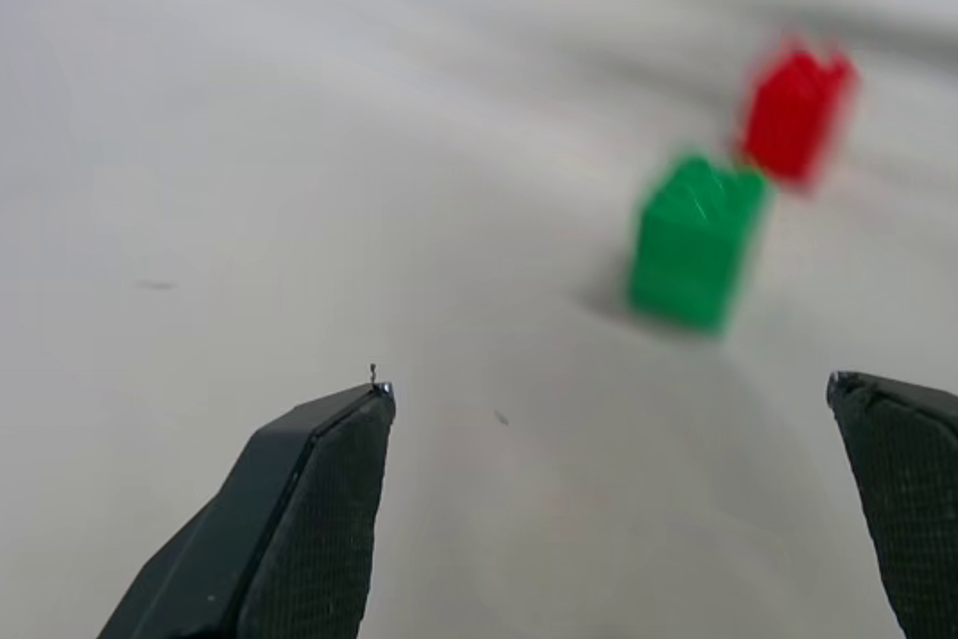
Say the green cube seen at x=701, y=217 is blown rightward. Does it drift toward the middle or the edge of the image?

the edge

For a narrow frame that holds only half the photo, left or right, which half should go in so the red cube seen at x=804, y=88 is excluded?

left

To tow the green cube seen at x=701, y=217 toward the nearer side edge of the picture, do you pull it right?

yes

